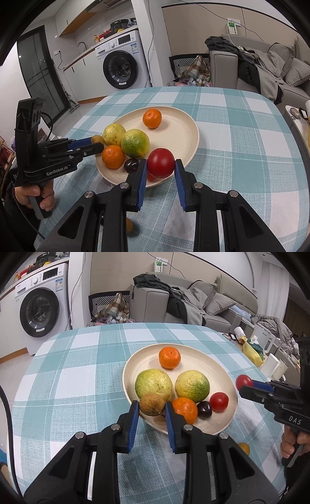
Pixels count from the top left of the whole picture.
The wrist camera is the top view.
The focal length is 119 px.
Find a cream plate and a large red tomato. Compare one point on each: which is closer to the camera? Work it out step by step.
Cream plate: pixel (184, 124), depth ≈ 23.5 cm
Large red tomato: pixel (160, 162), depth ≈ 11.0 cm
Compare the depths: 11.0 < 23.5
Answer: large red tomato
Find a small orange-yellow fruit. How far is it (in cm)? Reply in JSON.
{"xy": [129, 226], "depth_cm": 10.9}
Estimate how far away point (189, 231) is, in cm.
10.7
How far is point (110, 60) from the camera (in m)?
1.04
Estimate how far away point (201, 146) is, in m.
0.20
